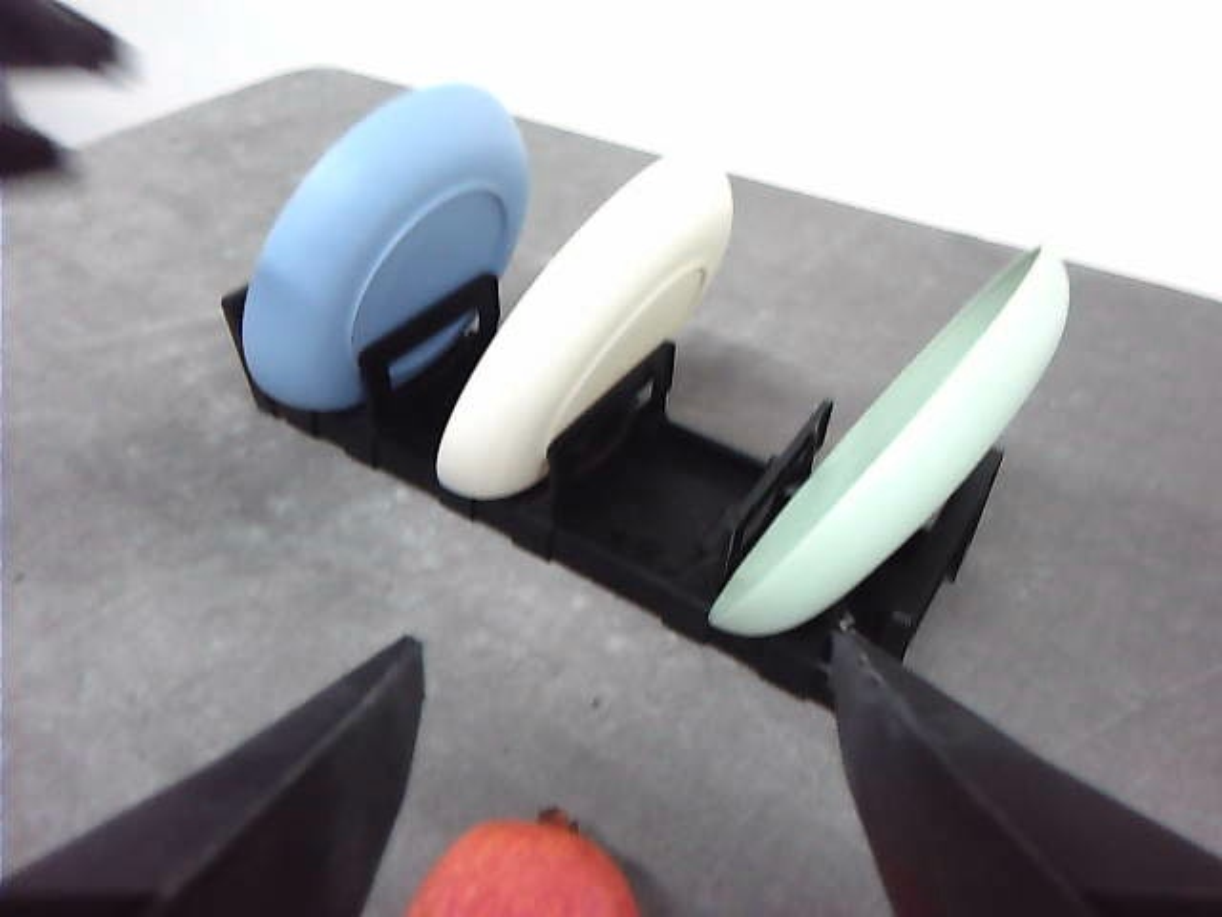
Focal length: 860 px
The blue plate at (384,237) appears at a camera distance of 0.399 m.
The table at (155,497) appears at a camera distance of 0.473 m.
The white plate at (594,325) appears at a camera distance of 0.337 m.
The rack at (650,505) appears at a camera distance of 0.465 m.
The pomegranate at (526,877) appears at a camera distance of 0.255 m.
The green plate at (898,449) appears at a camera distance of 0.265 m.
